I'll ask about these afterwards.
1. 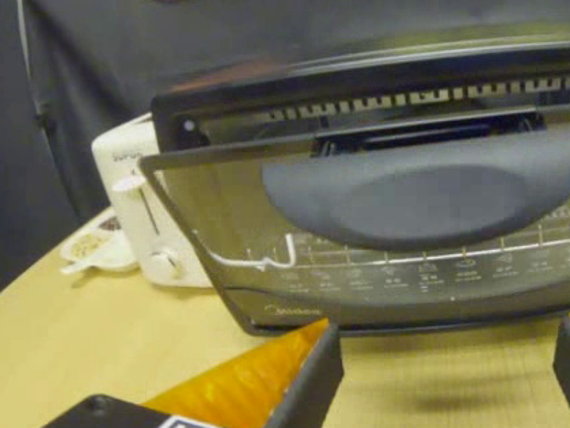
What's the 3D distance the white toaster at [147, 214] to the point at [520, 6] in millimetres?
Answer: roughly 583 mm
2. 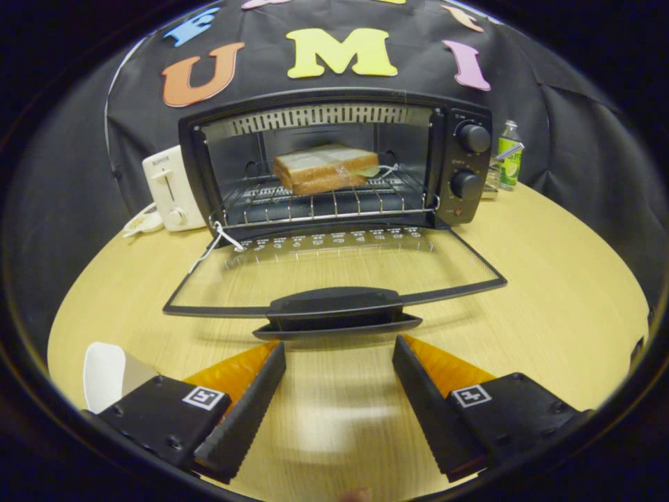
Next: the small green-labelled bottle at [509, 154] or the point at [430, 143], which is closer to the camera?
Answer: Looks like the point at [430, 143].
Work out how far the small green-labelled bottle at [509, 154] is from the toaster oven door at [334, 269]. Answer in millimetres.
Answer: It's about 394 mm.
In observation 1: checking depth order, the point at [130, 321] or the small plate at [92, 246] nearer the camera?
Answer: The closer one is the point at [130, 321].
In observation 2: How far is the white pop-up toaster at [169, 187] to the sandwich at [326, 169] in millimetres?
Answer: Around 247 mm, point to point.
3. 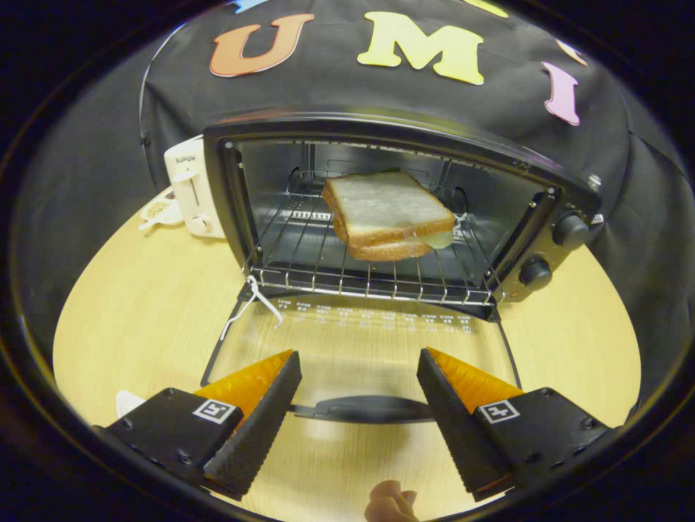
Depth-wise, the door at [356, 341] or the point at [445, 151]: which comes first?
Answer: The point at [445, 151], it seems.
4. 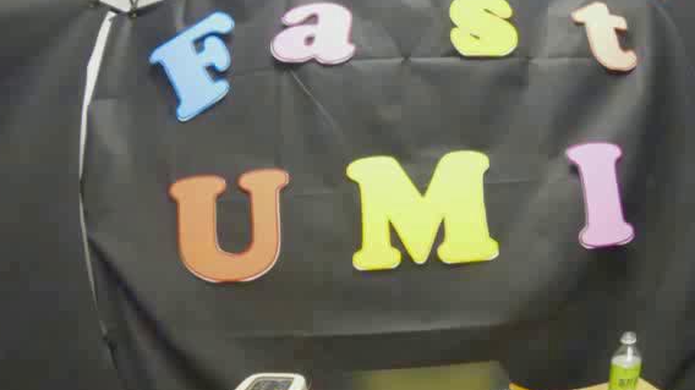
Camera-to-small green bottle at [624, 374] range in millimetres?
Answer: 518 mm, roughly.
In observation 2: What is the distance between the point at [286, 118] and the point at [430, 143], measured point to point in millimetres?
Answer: That's roughly 175 mm.
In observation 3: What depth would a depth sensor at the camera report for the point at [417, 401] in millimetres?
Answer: Approximately 159 mm.
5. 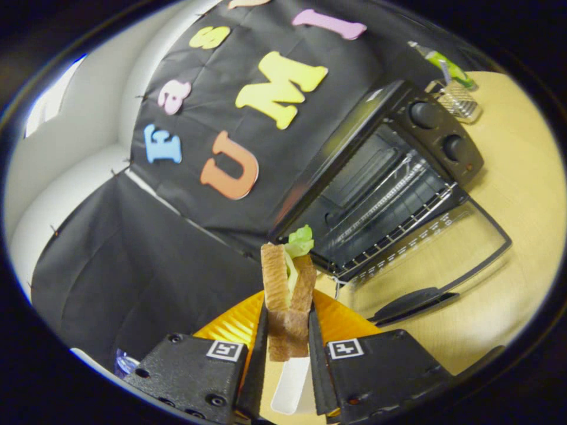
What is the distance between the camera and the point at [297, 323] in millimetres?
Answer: Roughly 96 mm.
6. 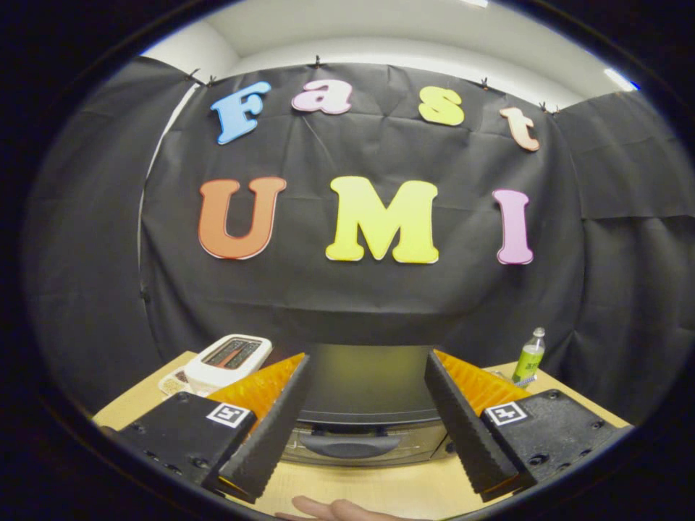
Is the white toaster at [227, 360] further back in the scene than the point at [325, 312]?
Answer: no
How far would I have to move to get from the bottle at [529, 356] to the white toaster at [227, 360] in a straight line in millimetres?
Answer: Estimated: 637 mm.
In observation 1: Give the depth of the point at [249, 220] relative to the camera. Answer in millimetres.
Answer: It's 195 mm away.
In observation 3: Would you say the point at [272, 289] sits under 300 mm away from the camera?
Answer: yes
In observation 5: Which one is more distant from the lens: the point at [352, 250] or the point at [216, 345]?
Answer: The more distant is the point at [352, 250].
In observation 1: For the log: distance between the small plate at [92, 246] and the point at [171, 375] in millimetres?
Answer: Roughly 275 mm in a straight line.
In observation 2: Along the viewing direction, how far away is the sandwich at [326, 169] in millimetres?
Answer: It's about 212 mm away.
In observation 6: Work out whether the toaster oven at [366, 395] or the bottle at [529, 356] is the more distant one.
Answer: I think the bottle.
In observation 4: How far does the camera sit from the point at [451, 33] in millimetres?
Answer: It's roughly 1012 mm from the lens.
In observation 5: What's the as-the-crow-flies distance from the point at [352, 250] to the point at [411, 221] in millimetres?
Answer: ~134 mm
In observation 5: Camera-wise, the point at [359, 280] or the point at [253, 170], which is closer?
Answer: The closer one is the point at [359, 280].
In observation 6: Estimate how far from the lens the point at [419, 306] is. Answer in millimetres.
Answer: Estimated at 656 mm.
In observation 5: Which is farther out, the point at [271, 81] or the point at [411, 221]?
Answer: The point at [271, 81] is farther.
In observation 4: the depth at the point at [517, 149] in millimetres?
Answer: 935 mm.
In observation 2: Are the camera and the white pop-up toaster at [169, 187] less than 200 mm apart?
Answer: no
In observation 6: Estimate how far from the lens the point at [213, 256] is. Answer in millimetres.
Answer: Approximately 672 mm.
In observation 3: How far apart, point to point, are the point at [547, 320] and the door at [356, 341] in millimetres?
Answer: approx 263 mm
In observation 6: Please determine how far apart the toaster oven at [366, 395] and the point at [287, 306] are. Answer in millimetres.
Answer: About 459 mm.
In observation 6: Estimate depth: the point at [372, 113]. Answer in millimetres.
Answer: Maybe 720 mm.
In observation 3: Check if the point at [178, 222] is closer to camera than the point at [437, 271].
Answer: no
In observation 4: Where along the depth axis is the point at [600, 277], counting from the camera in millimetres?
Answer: 823 mm from the camera.
